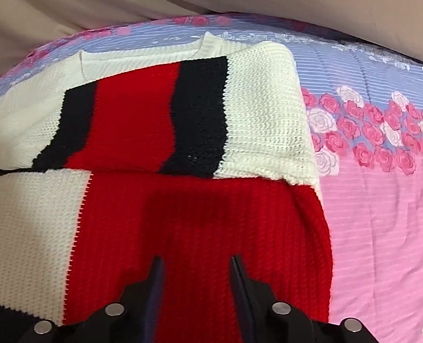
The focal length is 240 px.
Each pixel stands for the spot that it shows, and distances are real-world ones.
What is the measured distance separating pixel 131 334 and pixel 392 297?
219mm

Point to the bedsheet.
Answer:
[410, 215]

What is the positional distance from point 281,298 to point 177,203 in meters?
0.111

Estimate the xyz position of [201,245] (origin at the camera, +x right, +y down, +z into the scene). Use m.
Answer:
(-0.007, 0.056, 0.175)

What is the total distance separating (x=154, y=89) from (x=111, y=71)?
0.102 m

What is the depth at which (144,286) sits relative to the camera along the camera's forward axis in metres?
0.088

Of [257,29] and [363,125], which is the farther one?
[257,29]

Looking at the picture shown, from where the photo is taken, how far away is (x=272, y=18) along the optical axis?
38.4 cm

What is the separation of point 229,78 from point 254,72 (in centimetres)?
2.8

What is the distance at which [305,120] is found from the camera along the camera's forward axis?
0.700ft

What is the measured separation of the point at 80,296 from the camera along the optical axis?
0.503 ft

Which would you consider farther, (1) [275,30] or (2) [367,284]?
(1) [275,30]

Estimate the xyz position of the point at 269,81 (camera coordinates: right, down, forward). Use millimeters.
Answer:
(60, -94, 232)

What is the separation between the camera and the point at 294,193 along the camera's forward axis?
0.190 metres

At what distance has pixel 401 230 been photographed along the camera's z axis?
7.13 inches

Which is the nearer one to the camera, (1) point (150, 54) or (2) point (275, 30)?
(1) point (150, 54)

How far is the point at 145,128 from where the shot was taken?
0.725ft

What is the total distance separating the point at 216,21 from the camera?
39.9cm
